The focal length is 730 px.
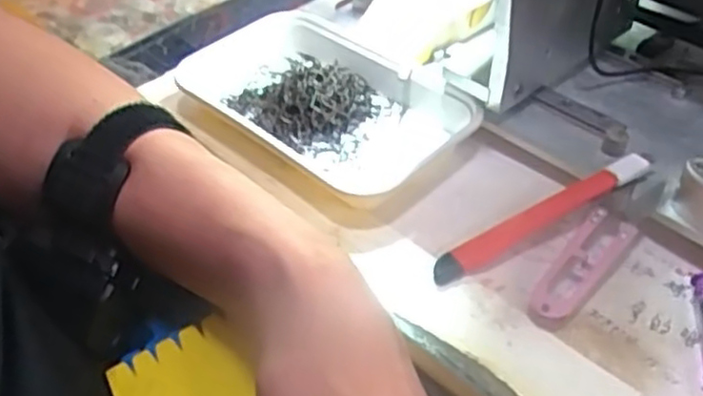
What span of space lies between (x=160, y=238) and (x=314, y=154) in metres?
0.135

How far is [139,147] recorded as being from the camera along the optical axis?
0.311 metres

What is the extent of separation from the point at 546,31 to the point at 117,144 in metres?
0.228

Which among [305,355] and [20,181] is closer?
[305,355]

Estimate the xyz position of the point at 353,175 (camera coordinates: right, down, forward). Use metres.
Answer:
(0.001, -0.013, 0.409)

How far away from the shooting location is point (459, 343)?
0.322 metres

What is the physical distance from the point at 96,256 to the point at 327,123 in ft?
0.512

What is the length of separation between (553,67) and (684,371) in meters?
0.190

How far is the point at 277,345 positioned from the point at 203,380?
7.3 cm

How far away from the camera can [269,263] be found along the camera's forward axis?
27.3 cm

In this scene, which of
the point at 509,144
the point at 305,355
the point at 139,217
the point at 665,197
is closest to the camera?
the point at 305,355

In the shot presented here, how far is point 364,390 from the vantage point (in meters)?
0.256

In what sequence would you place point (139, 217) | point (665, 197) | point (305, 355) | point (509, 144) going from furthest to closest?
point (509, 144), point (665, 197), point (139, 217), point (305, 355)

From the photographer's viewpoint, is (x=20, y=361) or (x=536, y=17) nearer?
(x=20, y=361)

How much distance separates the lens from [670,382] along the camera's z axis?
0.304 meters

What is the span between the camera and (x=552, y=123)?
40.8 centimetres

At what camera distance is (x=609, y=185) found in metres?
0.363

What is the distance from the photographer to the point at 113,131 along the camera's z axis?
0.318 m

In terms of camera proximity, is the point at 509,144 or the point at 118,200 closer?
the point at 118,200

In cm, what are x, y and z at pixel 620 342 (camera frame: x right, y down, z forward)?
(11.8, 6.3, 32.0)

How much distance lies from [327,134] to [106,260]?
0.502 ft

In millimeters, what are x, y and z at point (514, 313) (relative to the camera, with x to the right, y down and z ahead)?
(74, 52, 330)

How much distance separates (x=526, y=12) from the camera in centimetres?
37.6
